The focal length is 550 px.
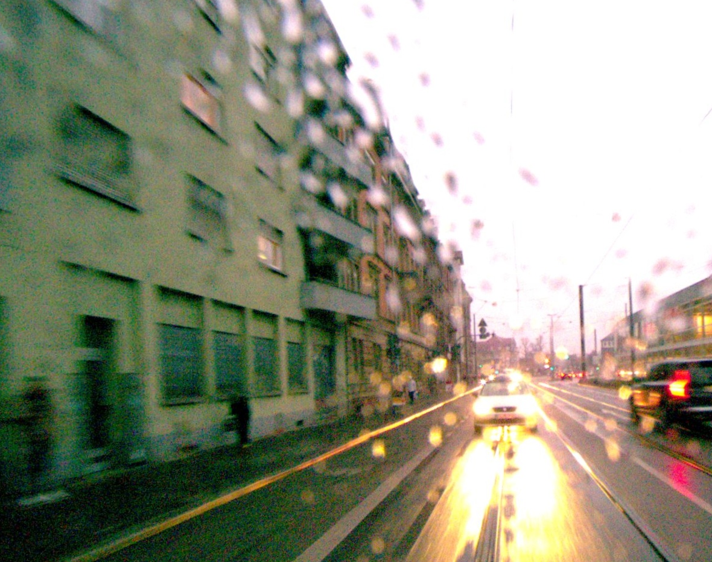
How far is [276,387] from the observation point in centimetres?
1762

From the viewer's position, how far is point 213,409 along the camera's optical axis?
13878 millimetres

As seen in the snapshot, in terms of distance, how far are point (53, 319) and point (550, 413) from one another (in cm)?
1570

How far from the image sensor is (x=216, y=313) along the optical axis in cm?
1496

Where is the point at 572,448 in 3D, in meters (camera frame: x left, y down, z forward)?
(-4.53, 3.48, 10.60)

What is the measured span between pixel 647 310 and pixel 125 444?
4631 cm

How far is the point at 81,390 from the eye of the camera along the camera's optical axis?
10.4m

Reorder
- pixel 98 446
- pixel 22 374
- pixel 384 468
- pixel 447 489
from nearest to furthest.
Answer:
1. pixel 447 489
2. pixel 22 374
3. pixel 384 468
4. pixel 98 446

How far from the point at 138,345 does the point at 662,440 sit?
10.8 m

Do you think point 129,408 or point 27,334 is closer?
point 27,334

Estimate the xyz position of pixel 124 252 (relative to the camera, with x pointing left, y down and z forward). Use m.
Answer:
(3.96, -0.38, 11.88)

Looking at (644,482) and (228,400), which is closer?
(644,482)

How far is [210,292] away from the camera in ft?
47.5

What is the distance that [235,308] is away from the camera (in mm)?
15501

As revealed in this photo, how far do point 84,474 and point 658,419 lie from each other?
11162 mm

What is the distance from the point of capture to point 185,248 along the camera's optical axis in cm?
1375

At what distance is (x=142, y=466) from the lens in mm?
11361

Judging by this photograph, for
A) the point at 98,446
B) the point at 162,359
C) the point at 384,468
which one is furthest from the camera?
the point at 162,359

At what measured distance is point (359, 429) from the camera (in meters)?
17.6

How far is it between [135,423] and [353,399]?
13592mm

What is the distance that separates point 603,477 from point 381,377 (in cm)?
2236

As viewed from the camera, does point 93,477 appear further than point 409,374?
No

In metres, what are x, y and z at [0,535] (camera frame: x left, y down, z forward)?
(4.04, 3.08, 7.48)
